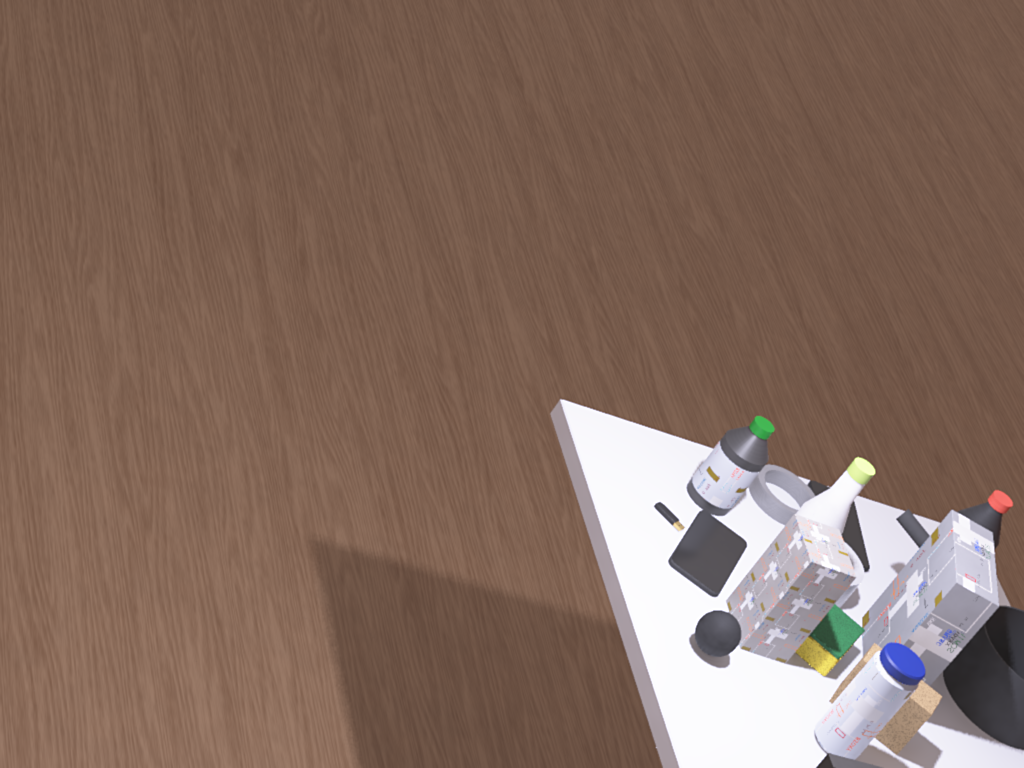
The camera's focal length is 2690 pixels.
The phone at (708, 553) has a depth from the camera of 3.43 m.
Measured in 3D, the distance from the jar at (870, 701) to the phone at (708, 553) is 0.34 m.
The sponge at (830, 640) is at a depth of 3.36 m.
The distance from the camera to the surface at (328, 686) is 3.95 m.
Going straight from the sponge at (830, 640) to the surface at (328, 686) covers 0.90 m.
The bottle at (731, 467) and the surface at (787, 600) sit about 0.27 m from each other.
